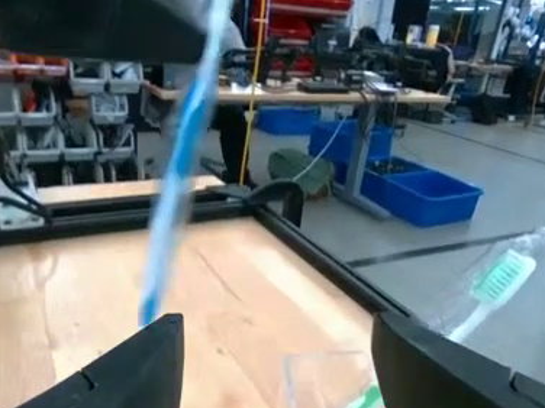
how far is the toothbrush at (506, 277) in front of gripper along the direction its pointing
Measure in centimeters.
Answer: 10.2
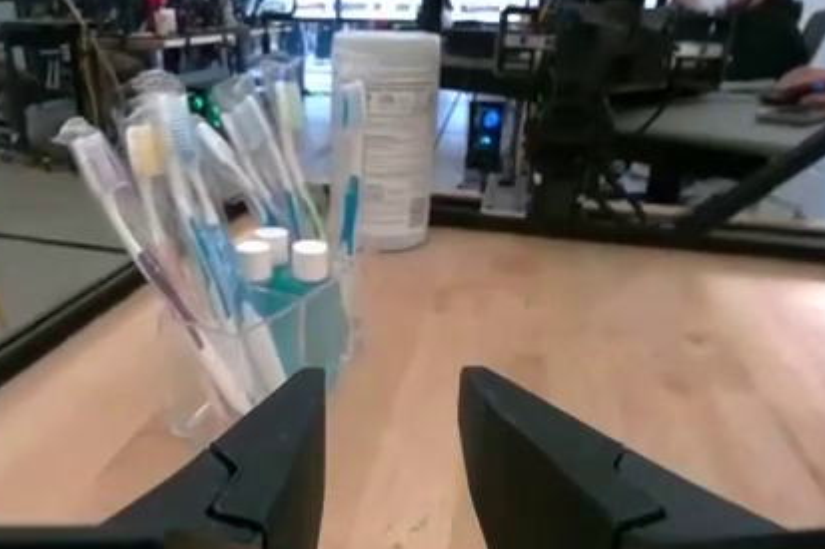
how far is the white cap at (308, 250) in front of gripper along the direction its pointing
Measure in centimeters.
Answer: 28.8
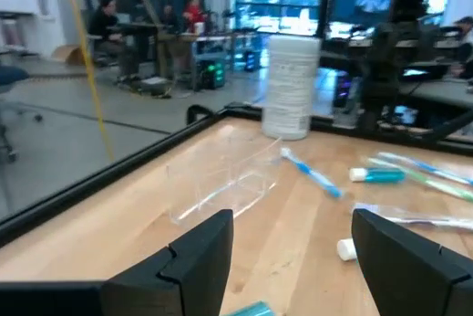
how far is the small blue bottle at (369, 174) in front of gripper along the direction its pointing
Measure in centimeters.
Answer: 36.5
